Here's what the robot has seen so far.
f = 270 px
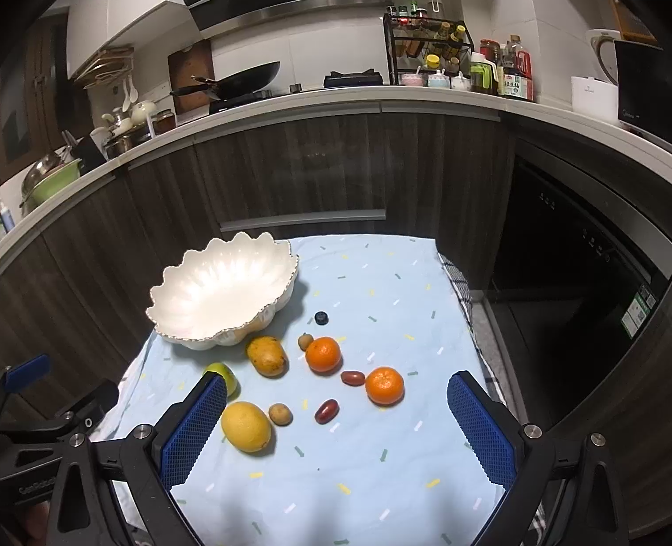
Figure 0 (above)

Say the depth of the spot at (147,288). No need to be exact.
97 cm
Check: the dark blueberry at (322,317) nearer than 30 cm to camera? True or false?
false
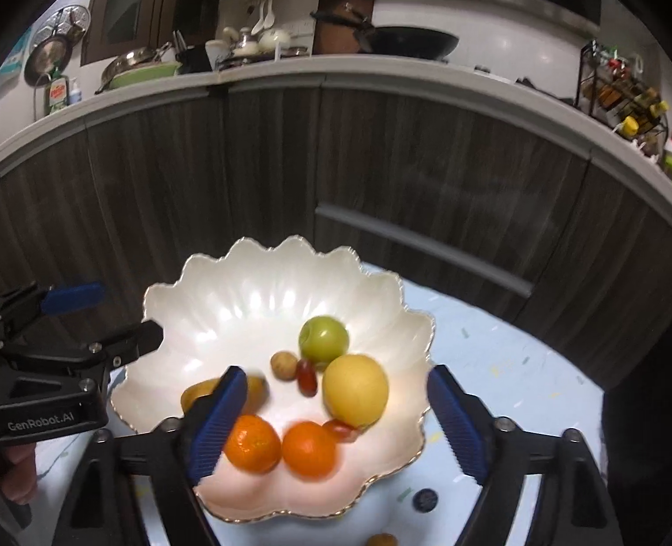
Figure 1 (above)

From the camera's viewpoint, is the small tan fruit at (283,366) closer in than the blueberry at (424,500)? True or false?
false
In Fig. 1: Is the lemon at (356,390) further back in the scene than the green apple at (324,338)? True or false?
false
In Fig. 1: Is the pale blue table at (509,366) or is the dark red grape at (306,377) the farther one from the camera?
the pale blue table
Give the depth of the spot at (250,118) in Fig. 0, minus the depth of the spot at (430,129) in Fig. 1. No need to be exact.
22 cm
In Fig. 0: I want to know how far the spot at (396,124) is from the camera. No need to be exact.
67 cm
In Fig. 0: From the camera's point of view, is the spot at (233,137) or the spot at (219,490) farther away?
the spot at (233,137)
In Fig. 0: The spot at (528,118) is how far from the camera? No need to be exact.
50 cm
